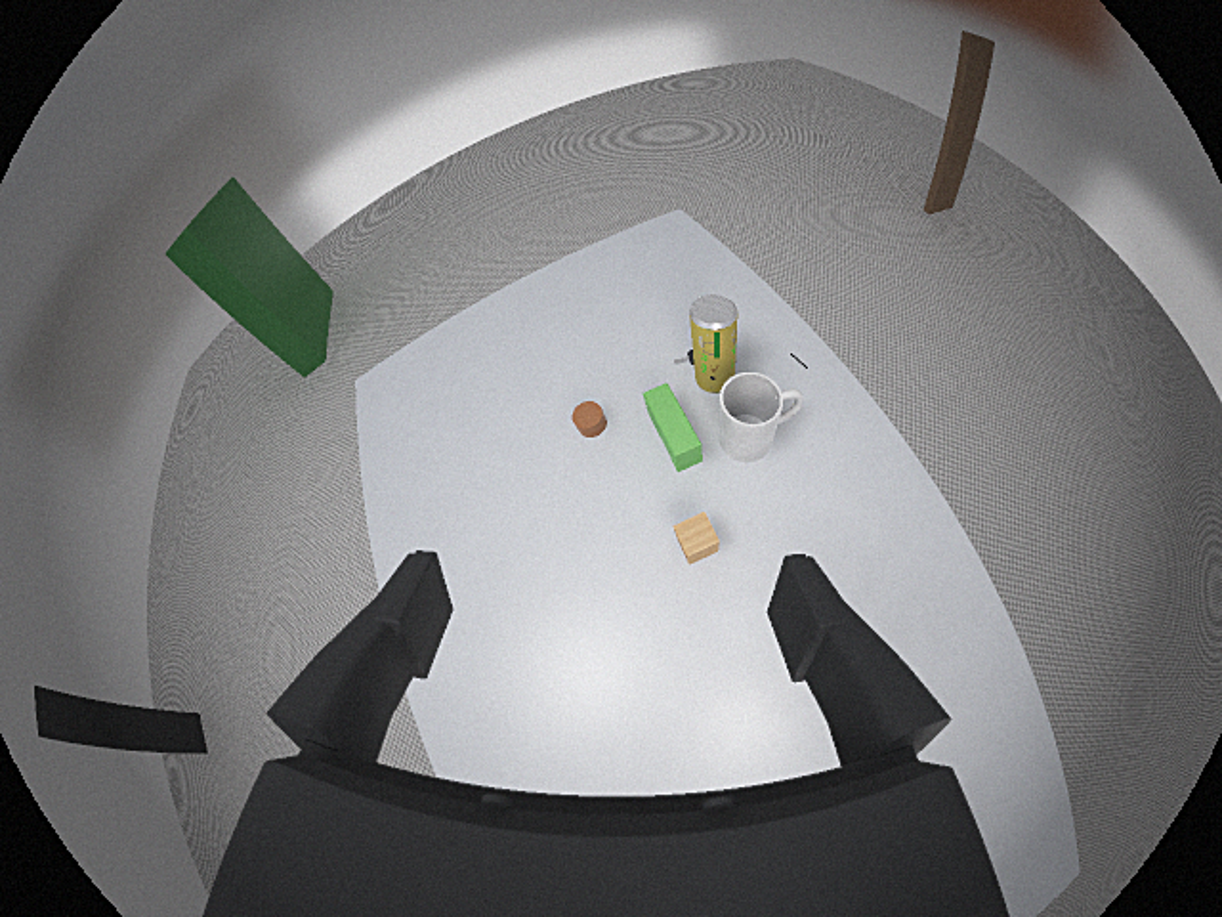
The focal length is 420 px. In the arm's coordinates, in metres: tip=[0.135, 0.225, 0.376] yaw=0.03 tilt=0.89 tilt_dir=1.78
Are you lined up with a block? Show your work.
Block: at (695, 537)
Spot straight below the gripper: (680, 623)
Error right in the image ~ 0.022 m
Error up in the image ~ 0.083 m
Image right, in the arm's axes = (cos(yaw), sin(yaw)) = (cos(0.03), sin(0.03)) = (1.000, 0.030)
Image up, in the arm's axes = (-sin(yaw), cos(yaw)) = (-0.030, 1.000)
Move = error right * image right + error up * image up = 0.022 * (1.000, 0.030) + 0.083 * (-0.030, 1.000) = (0.020, 0.084) m
Target = tip + move = (0.135, 0.225) + (0.020, 0.084) = (0.155, 0.309) m
Length of the move = sqrt(0.020**2 + 0.084**2) = 0.086 m
Lined up (within 0.02 m)? 0.086 >= 0.02, so no
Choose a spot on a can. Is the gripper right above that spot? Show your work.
Can: at (713, 341)
Spot straight below the gripper: (680, 623)
Error right in the image ~ 0.059 m
Error up in the image ~ 0.281 m
Image right, in the arm's axes = (cos(yaw), sin(yaw)) = (cos(0.03), sin(0.03)) = (1.000, 0.030)
Image up, in the arm's axes = (-sin(yaw), cos(yaw)) = (-0.030, 1.000)
Move = error right * image right + error up * image up = 0.059 * (1.000, 0.030) + 0.281 * (-0.030, 1.000) = (0.051, 0.283) m
Target = tip + move = (0.135, 0.225) + (0.051, 0.283) = (0.186, 0.508) m
Length of the move = sqrt(0.051**2 + 0.283**2) = 0.288 m
Lined up (within 0.02 m)? 0.288 >= 0.02, so no
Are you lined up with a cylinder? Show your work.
Cylinder: at (589, 419)
Spot straight below the gripper: (680, 623)
Error right in the image ~ -0.102 m
Error up in the image ~ 0.248 m
Image right, in the arm's axes = (cos(yaw), sin(yaw)) = (cos(0.03), sin(0.03)) = (1.000, 0.030)
Image up, in the arm's axes = (-sin(yaw), cos(yaw)) = (-0.030, 1.000)
Move = error right * image right + error up * image up = -0.102 * (1.000, 0.030) + 0.248 * (-0.030, 1.000) = (-0.109, 0.245) m
Target = tip + move = (0.135, 0.225) + (-0.109, 0.245) = (0.026, 0.470) m
Length of the move = sqrt((-0.109)**2 + 0.245**2) = 0.268 m
Lined up (within 0.02 m)? 0.268 >= 0.02, so no
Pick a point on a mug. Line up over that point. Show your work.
Mug: at (753, 407)
Spot straight below the gripper: (680, 623)
Error right in the image ~ 0.103 m
Error up in the image ~ 0.244 m
Image right, in the arm's axes = (cos(yaw), sin(yaw)) = (cos(0.03), sin(0.03)) = (1.000, 0.030)
Image up, in the arm's axes = (-sin(yaw), cos(yaw)) = (-0.030, 1.000)
Move = error right * image right + error up * image up = 0.103 * (1.000, 0.030) + 0.244 * (-0.030, 1.000) = (0.096, 0.247) m
Target = tip + move = (0.135, 0.225) + (0.096, 0.247) = (0.231, 0.472) m
Length of the move = sqrt(0.096**2 + 0.247**2) = 0.265 m
Lined up before moving (within 0.02 m)? 0.265 >= 0.02, so no
